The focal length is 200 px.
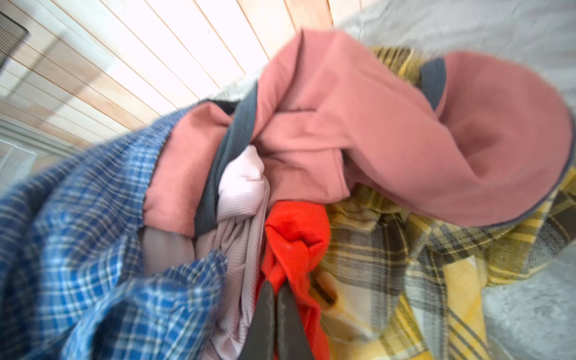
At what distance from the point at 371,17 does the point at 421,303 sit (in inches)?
14.32

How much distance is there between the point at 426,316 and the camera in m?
0.117

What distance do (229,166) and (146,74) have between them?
474 mm

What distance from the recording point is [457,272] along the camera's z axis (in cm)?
12.5

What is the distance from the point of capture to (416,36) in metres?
0.260

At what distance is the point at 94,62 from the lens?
0.430 metres

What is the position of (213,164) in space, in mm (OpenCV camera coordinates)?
(-40, -7, 124)

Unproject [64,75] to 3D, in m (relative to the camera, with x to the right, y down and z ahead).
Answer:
(-0.485, -0.216, 0.457)

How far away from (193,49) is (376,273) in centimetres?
46.3

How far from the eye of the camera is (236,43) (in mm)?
389

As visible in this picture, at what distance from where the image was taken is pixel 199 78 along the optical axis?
0.456 m

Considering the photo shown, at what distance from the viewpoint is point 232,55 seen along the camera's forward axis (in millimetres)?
408

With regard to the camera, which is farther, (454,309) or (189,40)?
(189,40)

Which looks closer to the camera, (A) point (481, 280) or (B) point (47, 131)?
(A) point (481, 280)

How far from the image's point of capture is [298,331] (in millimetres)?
63

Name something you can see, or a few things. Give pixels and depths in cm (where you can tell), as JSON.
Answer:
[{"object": "yellow plaid cloth", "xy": [405, 249], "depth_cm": 12.5}, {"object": "lilac garment", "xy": [243, 184]}, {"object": "red cloth", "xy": [296, 230]}, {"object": "dusty-pink garment", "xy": [373, 124]}]

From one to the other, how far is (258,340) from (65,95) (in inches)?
28.91

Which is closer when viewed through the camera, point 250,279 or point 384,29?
point 250,279
